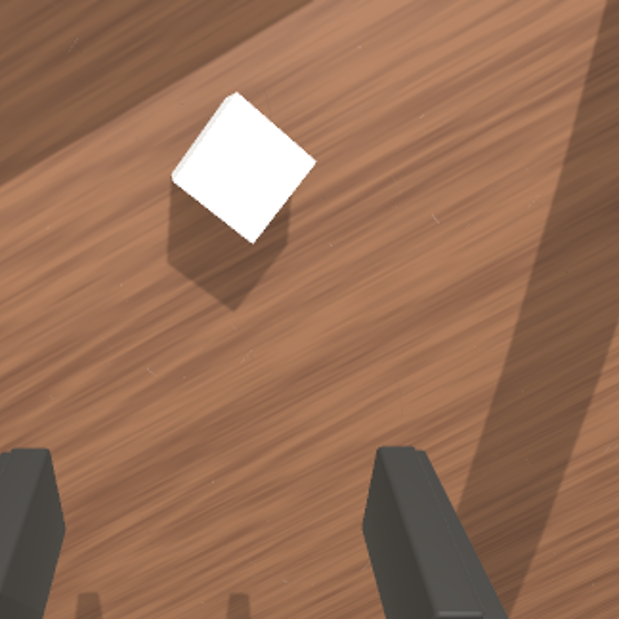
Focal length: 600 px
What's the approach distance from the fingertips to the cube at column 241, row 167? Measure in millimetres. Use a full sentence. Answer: The forward offset of the cube at column 241, row 167 from the gripper's fingertips along the approach axis is 134 millimetres.
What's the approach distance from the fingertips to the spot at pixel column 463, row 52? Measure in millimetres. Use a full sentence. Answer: The forward offset of the spot at pixel column 463, row 52 from the gripper's fingertips along the approach axis is 188 millimetres.
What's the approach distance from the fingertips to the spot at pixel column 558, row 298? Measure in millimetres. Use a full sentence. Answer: The forward offset of the spot at pixel column 558, row 298 from the gripper's fingertips along the approach axis is 171 millimetres.
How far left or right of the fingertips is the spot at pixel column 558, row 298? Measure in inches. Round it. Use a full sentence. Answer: The side offset from the fingertips to the spot at pixel column 558, row 298 works out to 7 inches right.
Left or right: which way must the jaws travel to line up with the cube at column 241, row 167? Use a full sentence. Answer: Measured against the claw, the cube at column 241, row 167 lies right.
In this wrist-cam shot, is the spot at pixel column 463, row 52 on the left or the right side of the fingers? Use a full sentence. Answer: To reach the spot at pixel column 463, row 52, the hand has to go right.
